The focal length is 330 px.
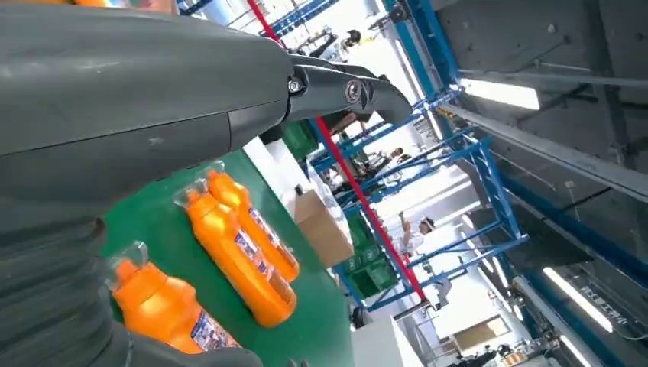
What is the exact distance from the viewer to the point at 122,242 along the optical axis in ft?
1.340

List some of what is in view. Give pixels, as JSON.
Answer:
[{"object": "bottles", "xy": [238, 252]}]

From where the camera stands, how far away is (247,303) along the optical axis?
0.529 metres

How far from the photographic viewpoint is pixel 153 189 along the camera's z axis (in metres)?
0.503

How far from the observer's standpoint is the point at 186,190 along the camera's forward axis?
1.710ft
